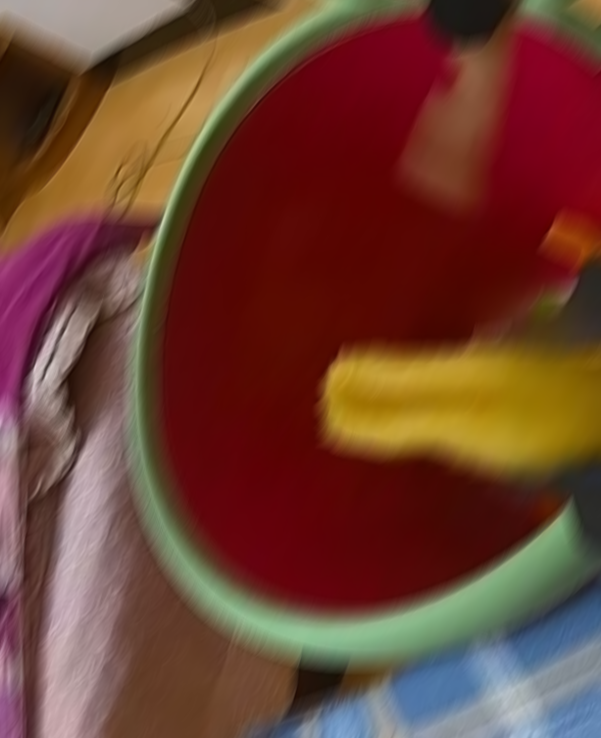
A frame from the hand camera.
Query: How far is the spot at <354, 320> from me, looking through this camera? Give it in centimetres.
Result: The spot at <354, 320> has a depth from the camera of 35.8 centimeters.
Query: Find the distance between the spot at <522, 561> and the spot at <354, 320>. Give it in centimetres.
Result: Straight-line distance, the spot at <522, 561> to the spot at <354, 320>: 23.5 centimeters.
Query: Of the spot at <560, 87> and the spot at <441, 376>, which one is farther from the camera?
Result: Between the spot at <441, 376> and the spot at <560, 87>, the more distant from the lens is the spot at <560, 87>.
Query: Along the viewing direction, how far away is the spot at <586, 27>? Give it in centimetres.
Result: Looking through the camera, the spot at <586, 27> is about 15.9 centimeters away.
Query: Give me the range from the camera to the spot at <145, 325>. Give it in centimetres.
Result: In this image, the depth of the spot at <145, 325> is roughly 28.5 centimeters.
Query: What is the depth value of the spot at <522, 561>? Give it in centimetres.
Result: The camera sees the spot at <522, 561> at a depth of 13.6 centimeters.
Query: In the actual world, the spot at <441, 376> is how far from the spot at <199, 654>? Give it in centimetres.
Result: The spot at <441, 376> and the spot at <199, 654> sit about 57.1 centimeters from each other.
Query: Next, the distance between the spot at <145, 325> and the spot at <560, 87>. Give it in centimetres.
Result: The distance separating the spot at <145, 325> and the spot at <560, 87> is roughly 20.6 centimeters.
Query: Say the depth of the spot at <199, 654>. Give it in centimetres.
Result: In this image, the depth of the spot at <199, 654> is roughly 58.0 centimeters.
